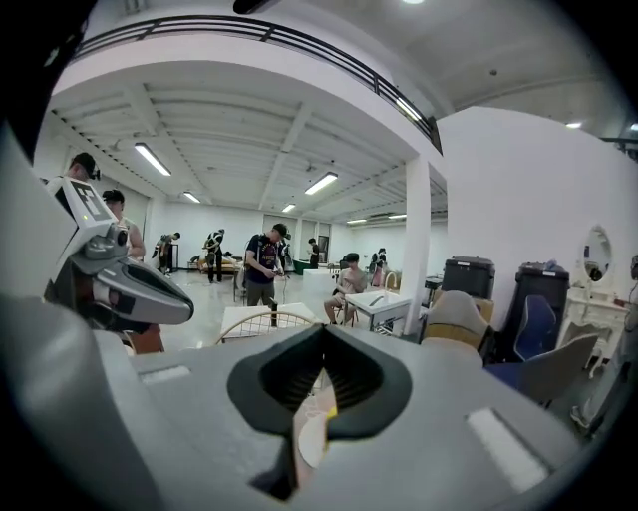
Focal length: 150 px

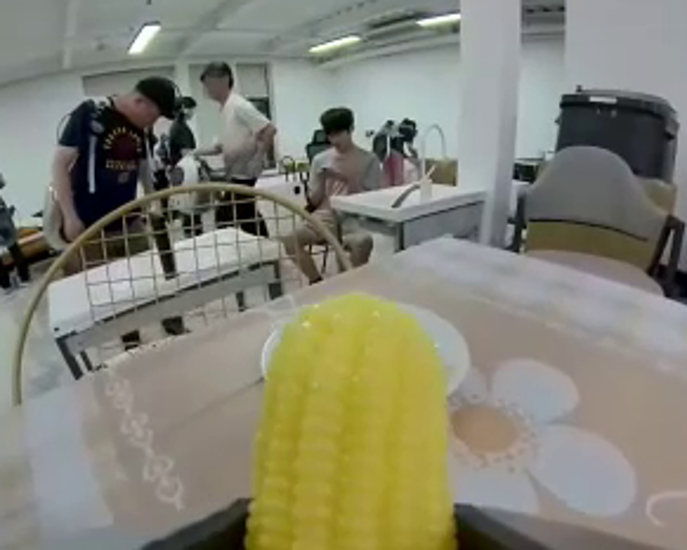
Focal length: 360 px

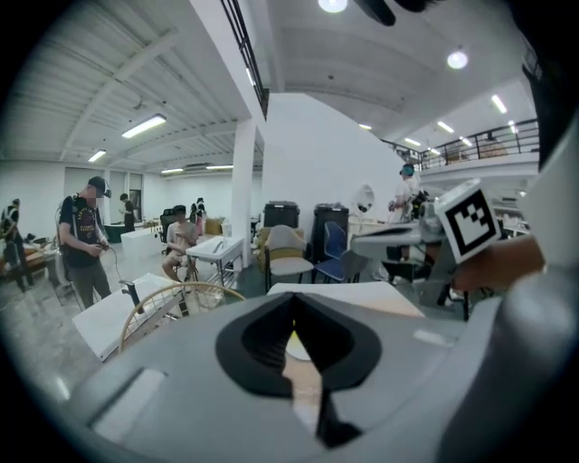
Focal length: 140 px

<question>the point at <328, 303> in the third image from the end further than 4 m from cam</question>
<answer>No.</answer>
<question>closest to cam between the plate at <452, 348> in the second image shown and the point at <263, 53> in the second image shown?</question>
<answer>The plate at <452, 348> in the second image shown is closer.</answer>
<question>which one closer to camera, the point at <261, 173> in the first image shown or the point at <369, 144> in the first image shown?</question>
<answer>That would be the point at <369, 144> in the first image shown.</answer>
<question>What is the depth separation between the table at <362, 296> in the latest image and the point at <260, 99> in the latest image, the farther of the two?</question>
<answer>It's 1.77 m farther away.</answer>
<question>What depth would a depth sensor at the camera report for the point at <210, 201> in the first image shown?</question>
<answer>The point at <210, 201> in the first image shown sits about 4.21 m away.</answer>
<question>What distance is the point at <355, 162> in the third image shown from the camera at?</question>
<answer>Its depth is about 2.71 m.</answer>
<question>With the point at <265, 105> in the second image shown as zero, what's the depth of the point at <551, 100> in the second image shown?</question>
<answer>That's about -1.54 m.</answer>
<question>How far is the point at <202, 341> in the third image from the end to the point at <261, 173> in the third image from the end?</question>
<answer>Best guess: 3.21 m.</answer>
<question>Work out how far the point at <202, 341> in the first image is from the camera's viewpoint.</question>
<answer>Its depth is about 1.45 m.</answer>
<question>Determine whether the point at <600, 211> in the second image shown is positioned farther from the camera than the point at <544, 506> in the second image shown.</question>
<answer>Yes.</answer>
